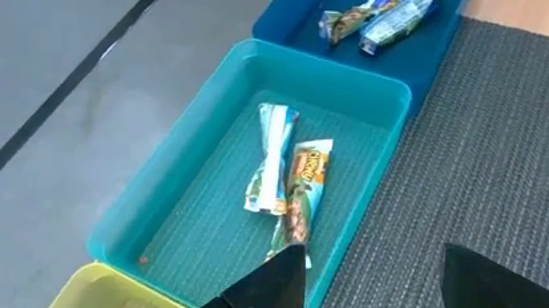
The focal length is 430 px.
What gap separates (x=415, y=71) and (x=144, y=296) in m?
0.357

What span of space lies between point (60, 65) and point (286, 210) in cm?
178.7

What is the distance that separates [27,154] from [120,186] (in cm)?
42.0

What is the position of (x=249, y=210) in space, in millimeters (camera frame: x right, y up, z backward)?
(-23, -55, -414)

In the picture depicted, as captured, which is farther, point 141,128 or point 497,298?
point 141,128

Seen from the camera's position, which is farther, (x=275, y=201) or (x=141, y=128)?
(x=141, y=128)

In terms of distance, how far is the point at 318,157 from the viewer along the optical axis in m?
0.414

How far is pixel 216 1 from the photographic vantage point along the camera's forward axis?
1.957 m

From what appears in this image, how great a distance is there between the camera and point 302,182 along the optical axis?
39.8 cm

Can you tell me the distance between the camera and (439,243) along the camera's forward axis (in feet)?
1.195

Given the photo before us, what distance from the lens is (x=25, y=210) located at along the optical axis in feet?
4.919

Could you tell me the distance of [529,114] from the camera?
423mm

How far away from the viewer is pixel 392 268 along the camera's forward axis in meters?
0.360

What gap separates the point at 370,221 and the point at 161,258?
0.640 feet

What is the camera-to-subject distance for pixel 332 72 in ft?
1.378

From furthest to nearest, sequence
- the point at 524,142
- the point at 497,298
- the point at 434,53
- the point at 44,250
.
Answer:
1. the point at 44,250
2. the point at 434,53
3. the point at 524,142
4. the point at 497,298

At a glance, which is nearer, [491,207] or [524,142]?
[491,207]

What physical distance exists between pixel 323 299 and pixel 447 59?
1.009ft

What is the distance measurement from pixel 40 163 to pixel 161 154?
1404mm

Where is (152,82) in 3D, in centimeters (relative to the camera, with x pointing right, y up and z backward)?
(-46.3, 26.9, -173.9)

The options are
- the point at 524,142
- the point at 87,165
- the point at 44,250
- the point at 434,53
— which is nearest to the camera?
the point at 524,142

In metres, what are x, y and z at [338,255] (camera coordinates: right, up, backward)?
(0.050, -0.080, -0.329)

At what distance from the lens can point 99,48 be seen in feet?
6.278
